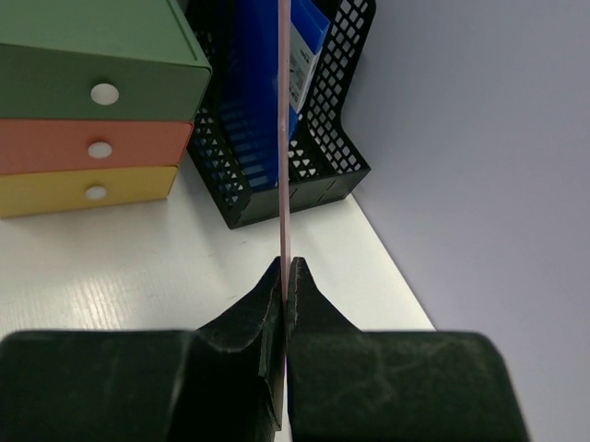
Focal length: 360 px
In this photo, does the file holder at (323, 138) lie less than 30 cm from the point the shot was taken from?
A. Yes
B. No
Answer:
B. No
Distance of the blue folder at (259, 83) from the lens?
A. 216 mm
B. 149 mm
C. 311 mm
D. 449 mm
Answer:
D. 449 mm
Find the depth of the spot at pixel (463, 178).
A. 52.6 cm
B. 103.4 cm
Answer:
A. 52.6 cm
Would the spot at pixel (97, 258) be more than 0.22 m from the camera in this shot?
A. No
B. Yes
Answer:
B. Yes
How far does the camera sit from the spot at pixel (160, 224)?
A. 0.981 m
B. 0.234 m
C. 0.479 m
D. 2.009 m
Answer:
C. 0.479 m
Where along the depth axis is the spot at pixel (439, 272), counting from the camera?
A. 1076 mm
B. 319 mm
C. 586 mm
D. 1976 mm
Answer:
C. 586 mm
